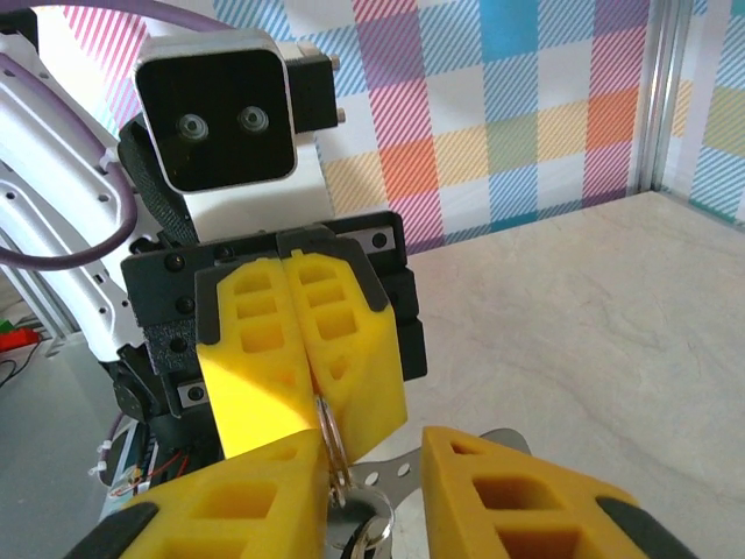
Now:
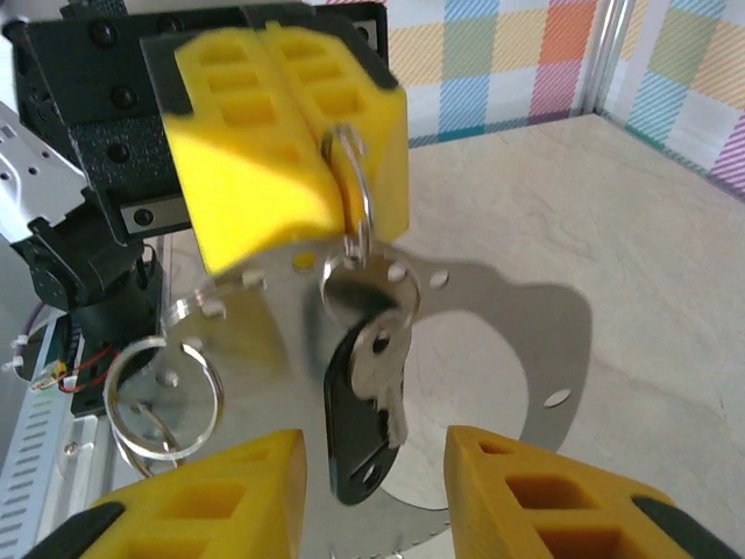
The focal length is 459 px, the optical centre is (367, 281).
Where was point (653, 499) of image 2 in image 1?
on the gripper
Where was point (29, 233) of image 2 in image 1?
[117, 357]
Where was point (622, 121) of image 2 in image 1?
[684, 196]
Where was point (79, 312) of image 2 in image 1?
[153, 421]
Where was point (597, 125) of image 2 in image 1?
[657, 202]
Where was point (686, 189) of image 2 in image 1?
out of view
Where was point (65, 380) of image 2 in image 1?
[139, 486]
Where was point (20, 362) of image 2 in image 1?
[103, 467]
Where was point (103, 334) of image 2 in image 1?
[174, 441]
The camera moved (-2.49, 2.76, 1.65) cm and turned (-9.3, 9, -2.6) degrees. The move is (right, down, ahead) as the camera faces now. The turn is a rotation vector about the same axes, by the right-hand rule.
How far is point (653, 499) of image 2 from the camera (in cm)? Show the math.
Match in image 1: it moves with the camera, so can't triangulate
Estimated depth ≈ 6.2 cm
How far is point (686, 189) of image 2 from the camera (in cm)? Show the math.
Match in image 1: out of view, so can't triangulate
Estimated depth ≈ 60.4 cm
